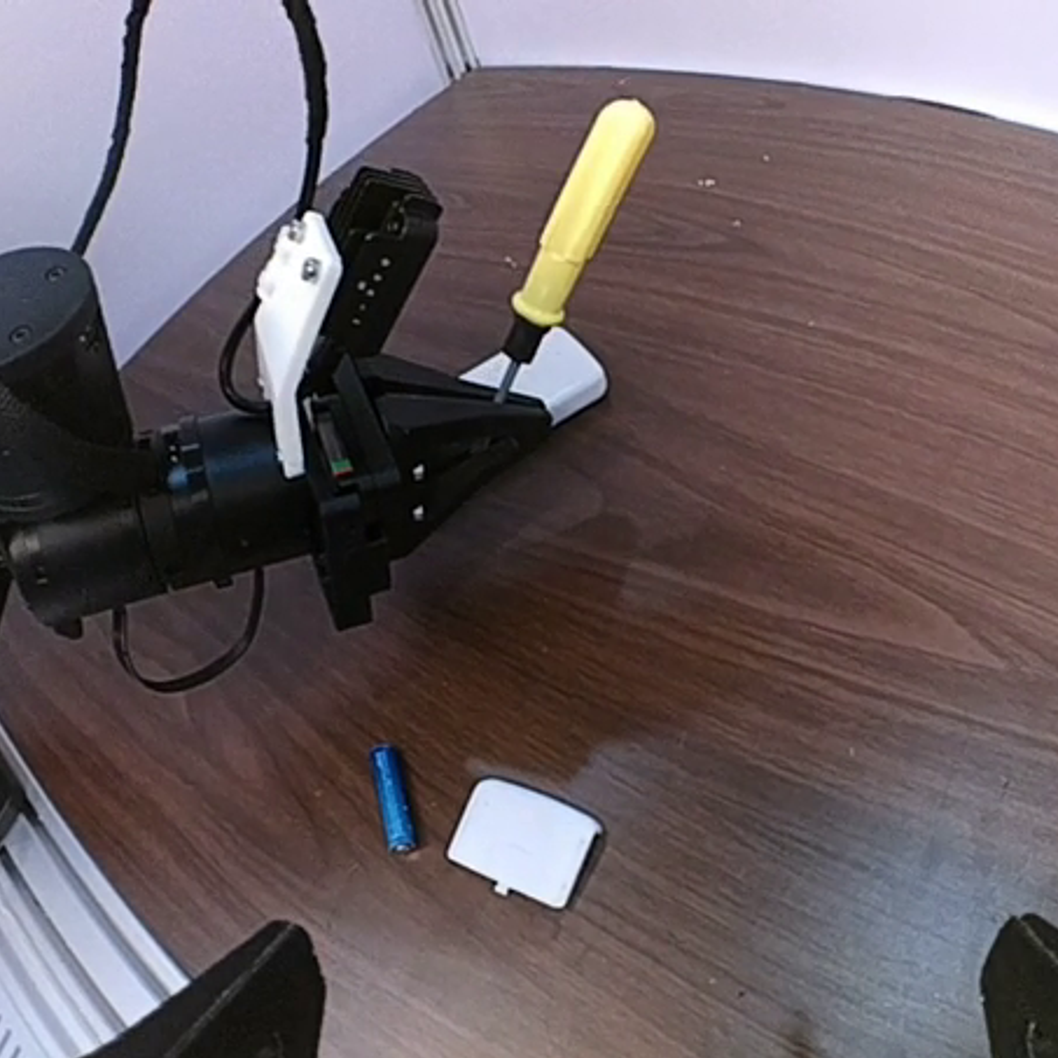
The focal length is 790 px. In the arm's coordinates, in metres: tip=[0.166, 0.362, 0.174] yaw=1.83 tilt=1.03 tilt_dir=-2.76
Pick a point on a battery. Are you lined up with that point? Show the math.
Battery: at (388, 776)
Spot straight below the gripper: (760, 1009)
Gap right in the picture: about -0.133 m
Gap up in the picture: about 0.086 m
Picture right, in the arm's axes = (cos(yaw), sin(yaw)) = (cos(1.83), sin(1.83)) = (-0.256, 0.967)
Picture up, in the arm's axes = (-sin(yaw), cos(yaw)) = (-0.967, -0.256)
Move = gap right * picture right + gap up * picture up = -0.133 * (-0.256, 0.967) + 0.086 * (-0.967, -0.256) = (-0.049, -0.151) m
Target = tip + move = (0.166, 0.362) + (-0.049, -0.151) = (0.117, 0.211) m
Length of the move = sqrt((-0.049)^2 + (-0.151)^2) = 0.159 m
Lined up (within 0.02 m)? 0.159 >= 0.02, so no
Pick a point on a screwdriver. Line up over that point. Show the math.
Screwdriver: at (617, 141)
Spot straight below the gripper: (760, 1009)
Gap right in the picture: about -0.008 m
Gap up in the picture: about 0.224 m
Picture right, in the arm's axes = (cos(yaw), sin(yaw)) = (cos(1.83), sin(1.83)) = (-0.256, 0.967)
Picture up, in the arm's axes = (-sin(yaw), cos(yaw)) = (-0.967, -0.256)
Move = gap right * picture right + gap up * picture up = -0.008 * (-0.256, 0.967) + 0.224 * (-0.967, -0.256) = (-0.215, -0.065) m
Target = tip + move = (0.166, 0.362) + (-0.215, -0.065) = (-0.049, 0.297) m
Length of the move = sqrt((-0.215)^2 + (-0.065)^2) = 0.225 m
Lined up before moving (within 0.02 m)? 0.225 >= 0.02, so no
